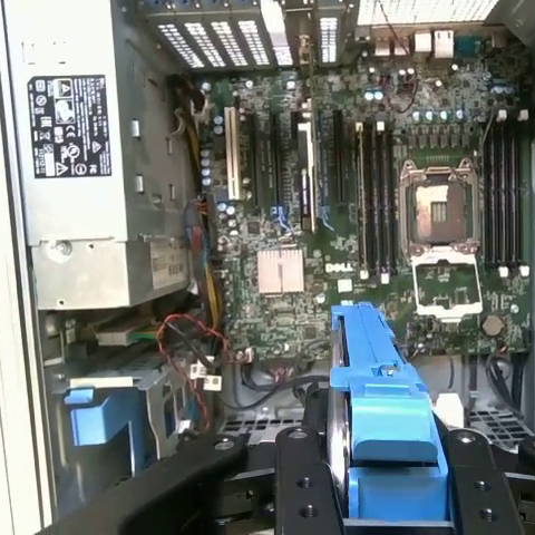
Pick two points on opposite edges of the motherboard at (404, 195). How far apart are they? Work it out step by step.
Actual size ≈ 30.9 cm
Endpoints: (214, 199), (527, 193)
Size in the image = √((527 − 214)² + (199 − 193)²) = 313 px
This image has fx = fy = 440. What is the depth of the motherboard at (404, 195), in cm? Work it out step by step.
Depth = focal length × actual size / size in the image = 440 × 30.9 / 313 = 43.4 cm
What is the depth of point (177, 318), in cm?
36.6
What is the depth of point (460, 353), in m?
0.451
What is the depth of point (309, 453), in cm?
9.9
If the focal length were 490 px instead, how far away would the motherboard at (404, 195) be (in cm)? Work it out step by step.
Depth = focal length × actual size / size in the image = 490 × 30.9 / 313 = 48.4 cm
